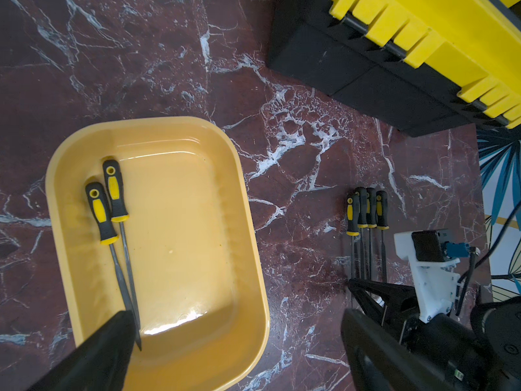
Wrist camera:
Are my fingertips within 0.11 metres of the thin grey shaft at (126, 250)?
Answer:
Nope
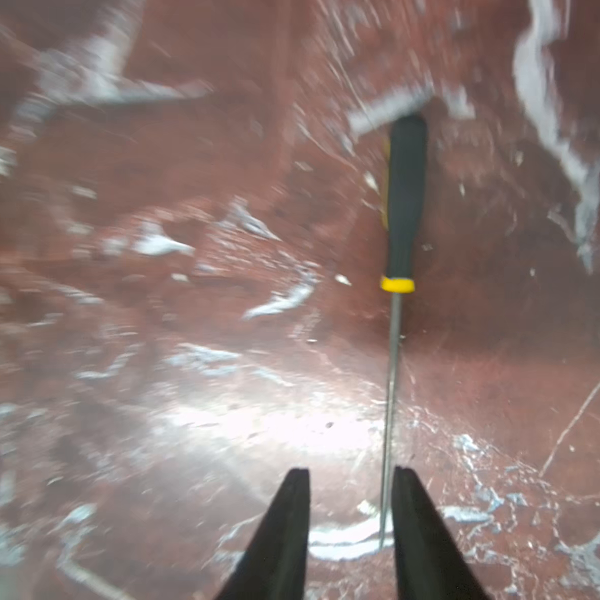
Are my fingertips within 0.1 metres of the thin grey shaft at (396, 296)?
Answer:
Yep
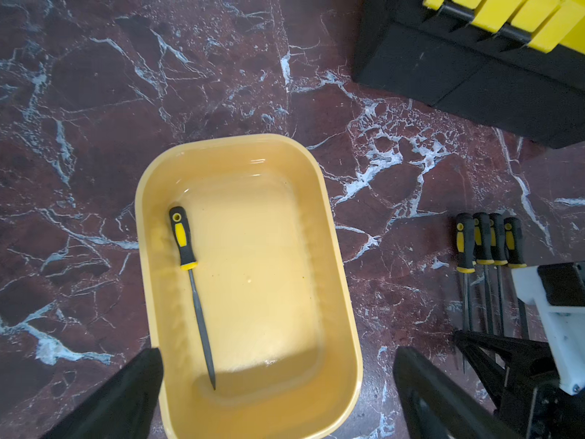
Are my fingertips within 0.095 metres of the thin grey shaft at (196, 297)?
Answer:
Nope
